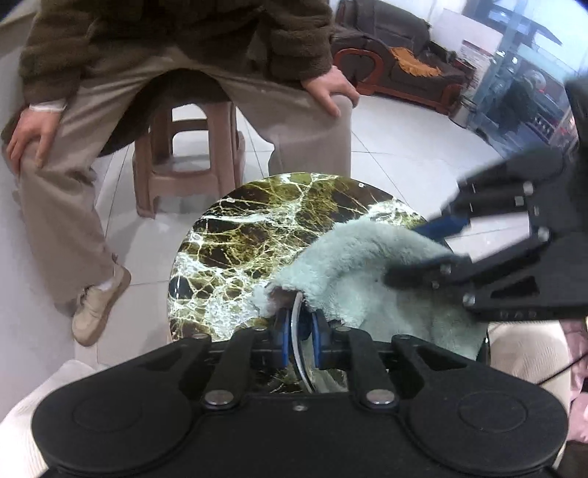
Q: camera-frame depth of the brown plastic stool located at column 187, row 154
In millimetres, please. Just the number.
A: 1057
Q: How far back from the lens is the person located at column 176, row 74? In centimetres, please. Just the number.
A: 48
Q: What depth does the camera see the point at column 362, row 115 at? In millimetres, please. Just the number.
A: 1599
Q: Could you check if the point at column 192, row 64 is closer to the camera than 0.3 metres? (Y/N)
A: N
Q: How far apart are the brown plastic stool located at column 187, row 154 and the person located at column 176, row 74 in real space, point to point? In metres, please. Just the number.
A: 0.61
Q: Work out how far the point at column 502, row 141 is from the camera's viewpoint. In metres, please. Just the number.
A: 2.01
